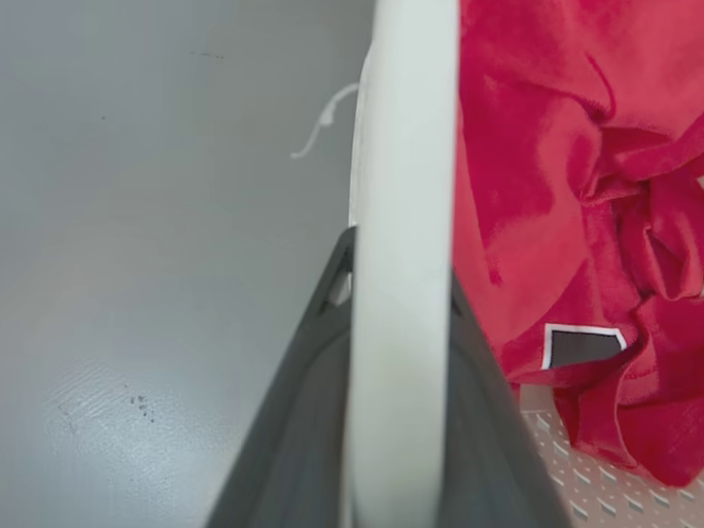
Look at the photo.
<question>What's the distance from my viewpoint to point 692,98?</question>
<answer>0.128 metres</answer>
<question>Please report the distance between the lens and point 600,446.</question>
<answer>0.187 metres</answer>
<question>Farther one, the clothes @ 588,118 or point 1,279?</question>
<answer>point 1,279</answer>
<question>Say the depth of point 267,84.</question>
<answer>0.196 metres</answer>
<question>How much distance separates the camera from point 685,9?</question>
<answer>0.121 metres</answer>
<question>Between point 685,9 and the clothes @ 588,118, what's the distance?</question>
<answer>0.041 metres</answer>
